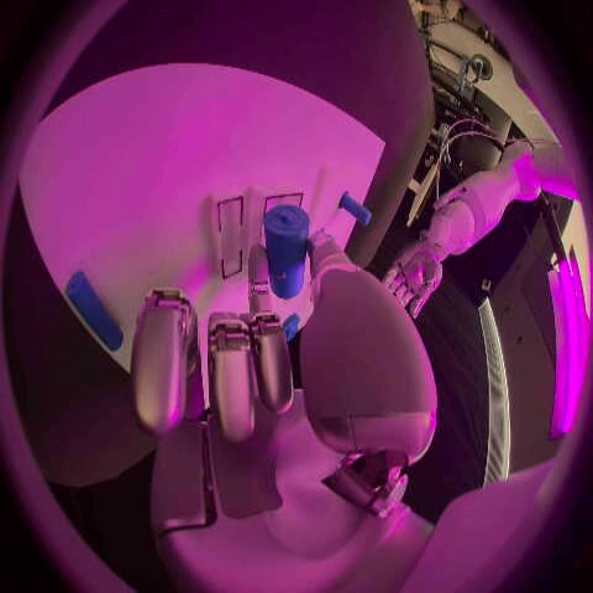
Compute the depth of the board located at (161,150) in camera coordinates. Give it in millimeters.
59 millimeters
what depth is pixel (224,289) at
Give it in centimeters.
15.7 centimeters
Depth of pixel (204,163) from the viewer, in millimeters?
82 millimeters
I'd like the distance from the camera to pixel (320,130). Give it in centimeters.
12.5 centimeters
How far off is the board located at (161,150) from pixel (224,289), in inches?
4.5 inches
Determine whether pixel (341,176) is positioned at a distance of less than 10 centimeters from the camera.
no
